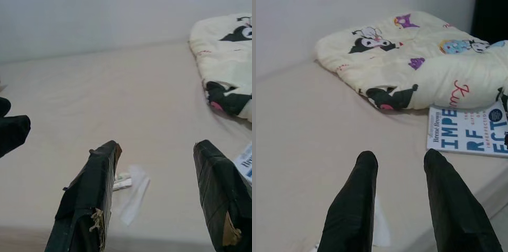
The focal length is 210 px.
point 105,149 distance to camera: 3.6 in.
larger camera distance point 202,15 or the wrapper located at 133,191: Point 202,15.
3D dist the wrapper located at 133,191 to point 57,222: 15.8 in.
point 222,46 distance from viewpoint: 28.8 in.
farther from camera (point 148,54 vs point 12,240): Point 148,54.
